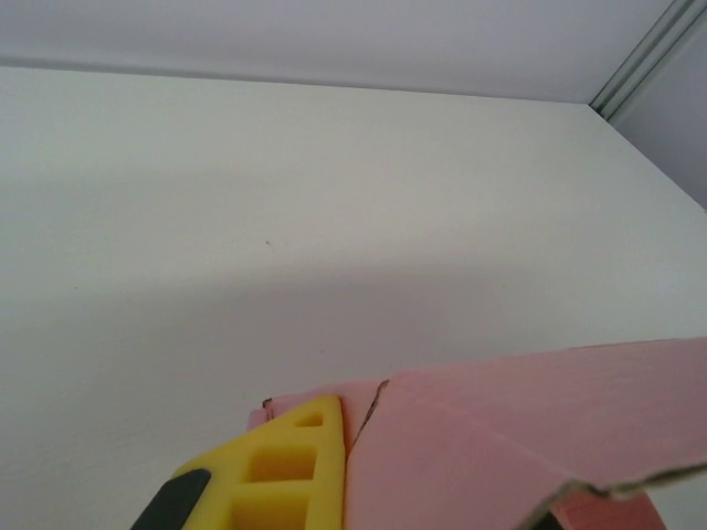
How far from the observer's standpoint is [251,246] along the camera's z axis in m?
0.253

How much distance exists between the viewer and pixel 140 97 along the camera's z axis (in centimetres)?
30.2

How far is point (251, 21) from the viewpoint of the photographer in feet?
1.170

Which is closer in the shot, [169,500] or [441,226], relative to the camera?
[169,500]

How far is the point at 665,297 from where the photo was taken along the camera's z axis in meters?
0.361

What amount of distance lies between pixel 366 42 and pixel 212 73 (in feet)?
0.487

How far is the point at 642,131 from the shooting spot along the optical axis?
2.030ft

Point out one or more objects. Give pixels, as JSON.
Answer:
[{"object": "paper box", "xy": [508, 442]}]

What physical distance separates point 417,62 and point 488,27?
0.085 metres

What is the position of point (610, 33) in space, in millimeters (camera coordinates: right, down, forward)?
(326, -290, 537)

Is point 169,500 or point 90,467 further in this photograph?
point 90,467

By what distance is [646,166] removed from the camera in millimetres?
536

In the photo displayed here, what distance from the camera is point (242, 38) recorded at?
365mm

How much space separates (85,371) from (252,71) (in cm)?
30.6

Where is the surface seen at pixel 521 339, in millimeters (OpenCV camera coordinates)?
(111, 48, 277)

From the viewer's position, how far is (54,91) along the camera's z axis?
0.278 metres

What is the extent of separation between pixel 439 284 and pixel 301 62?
0.841ft

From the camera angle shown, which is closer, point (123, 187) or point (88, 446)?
point (88, 446)
